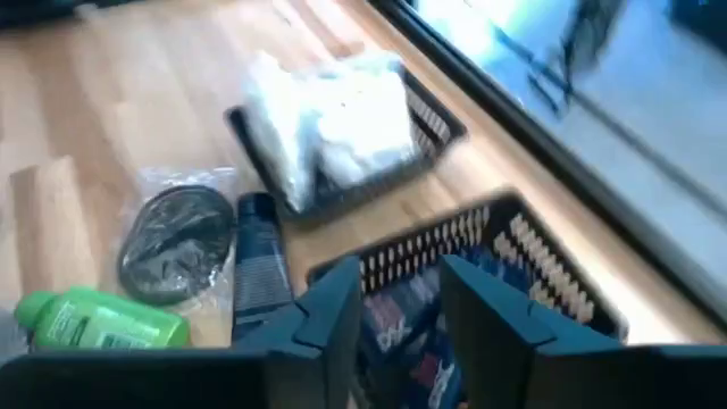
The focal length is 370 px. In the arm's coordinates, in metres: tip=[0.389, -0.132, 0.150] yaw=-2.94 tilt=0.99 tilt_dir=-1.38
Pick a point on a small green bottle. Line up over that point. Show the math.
Small green bottle: at (80, 318)
Going straight down, the gripper lands at: (384, 372)
Error right in the picture ≈ -0.182 m
Error up in the picture ≈ 0.024 m
Picture right, in the arm's axes = (cos(yaw), sin(yaw)) = (cos(-2.94), sin(-2.94)) = (-0.980, -0.200)
Picture up, in the arm's axes = (-sin(yaw), cos(yaw)) = (0.200, -0.980)
Move = error right · picture right + error up · picture up = -0.182 · (-0.980, -0.200) + 0.024 · (0.200, -0.980) = (0.183, 0.013) m
Goal = tip + move = (0.389, -0.132) + (0.183, 0.013) = (0.572, -0.119) m
Length of the move = √(0.183² + 0.013²) = 0.183 m
Lined up to begin with (within 0.02 m)? 0.183 ≥ 0.02, so no
